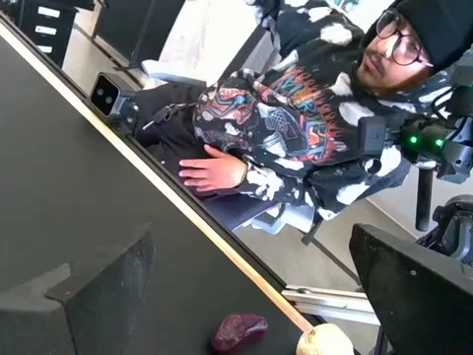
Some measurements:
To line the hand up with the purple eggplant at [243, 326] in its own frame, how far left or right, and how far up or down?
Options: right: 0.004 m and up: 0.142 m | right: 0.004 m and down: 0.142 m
right: 0.004 m and down: 0.142 m
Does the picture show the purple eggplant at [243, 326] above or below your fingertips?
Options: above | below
below
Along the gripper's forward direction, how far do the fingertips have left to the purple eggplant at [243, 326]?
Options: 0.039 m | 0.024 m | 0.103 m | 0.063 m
0.103 m
